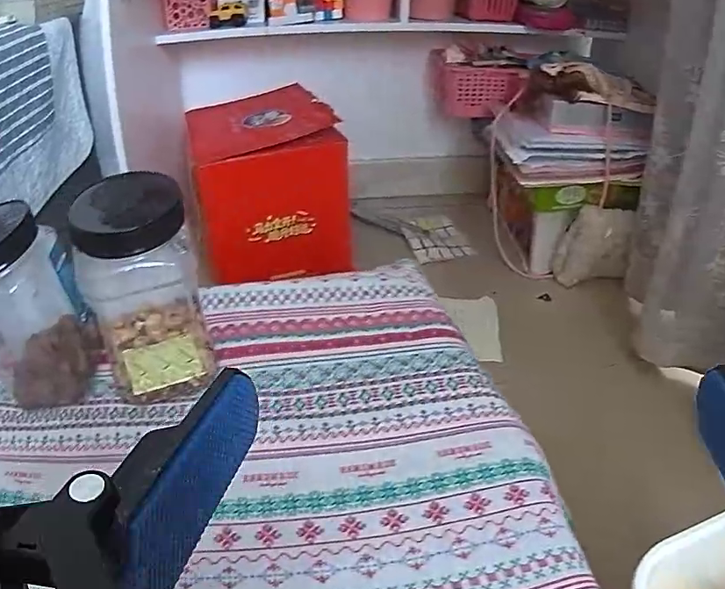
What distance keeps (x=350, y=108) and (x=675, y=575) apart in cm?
111.6

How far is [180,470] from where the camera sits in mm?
85

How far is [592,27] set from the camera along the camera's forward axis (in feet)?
3.015

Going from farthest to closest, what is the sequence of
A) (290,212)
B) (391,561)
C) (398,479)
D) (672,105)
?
(290,212)
(672,105)
(398,479)
(391,561)

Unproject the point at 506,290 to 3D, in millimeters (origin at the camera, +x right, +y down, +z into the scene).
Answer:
(268, -5, 993)

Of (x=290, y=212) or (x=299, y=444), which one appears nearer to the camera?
(x=299, y=444)

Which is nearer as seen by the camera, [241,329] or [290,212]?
[241,329]

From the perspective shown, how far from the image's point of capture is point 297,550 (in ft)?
1.081

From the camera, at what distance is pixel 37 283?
377 millimetres

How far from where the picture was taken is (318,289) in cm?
54.9

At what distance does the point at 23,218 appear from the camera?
14.35 inches

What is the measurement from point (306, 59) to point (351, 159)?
268 millimetres

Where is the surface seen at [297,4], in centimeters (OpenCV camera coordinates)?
(-14.3, -53.0, 90.9)

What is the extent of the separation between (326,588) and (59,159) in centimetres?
92.3

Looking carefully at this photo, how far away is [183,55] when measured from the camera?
1.077 m

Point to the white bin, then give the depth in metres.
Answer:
(665, 573), 0.314 metres

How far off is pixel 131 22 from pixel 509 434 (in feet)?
2.731

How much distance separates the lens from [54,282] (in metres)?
0.399
